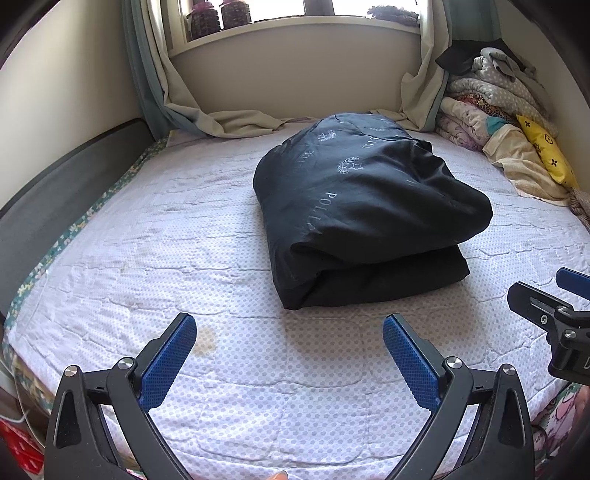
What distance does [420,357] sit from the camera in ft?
0.235

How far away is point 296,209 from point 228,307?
132 mm

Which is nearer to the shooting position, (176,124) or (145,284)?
(145,284)

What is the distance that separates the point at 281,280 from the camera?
8.36 inches

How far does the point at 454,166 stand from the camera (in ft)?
1.502

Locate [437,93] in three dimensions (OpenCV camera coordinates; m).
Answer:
(0.608, -0.635, 0.601)

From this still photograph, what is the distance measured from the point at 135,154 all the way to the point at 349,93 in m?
1.039

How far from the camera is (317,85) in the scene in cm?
81.7

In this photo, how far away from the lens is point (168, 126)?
2.994 ft

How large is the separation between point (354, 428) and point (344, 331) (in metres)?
0.098

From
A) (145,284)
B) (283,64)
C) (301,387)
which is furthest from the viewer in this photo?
(283,64)

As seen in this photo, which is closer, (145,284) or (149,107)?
(145,284)

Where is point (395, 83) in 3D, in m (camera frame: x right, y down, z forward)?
(0.501, -0.779, 0.757)

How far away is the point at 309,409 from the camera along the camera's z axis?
15.7 centimetres

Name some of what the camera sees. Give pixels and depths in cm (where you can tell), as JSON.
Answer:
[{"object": "dark navy garment", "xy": [365, 207], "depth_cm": 18.7}, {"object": "yellow pillow", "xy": [546, 151]}, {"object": "dark bed rail", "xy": [55, 177]}, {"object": "white dotted mattress", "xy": [184, 240], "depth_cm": 35.6}]

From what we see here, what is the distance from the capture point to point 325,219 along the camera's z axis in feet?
0.628

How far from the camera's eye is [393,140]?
0.228 m

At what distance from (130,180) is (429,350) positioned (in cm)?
99.1
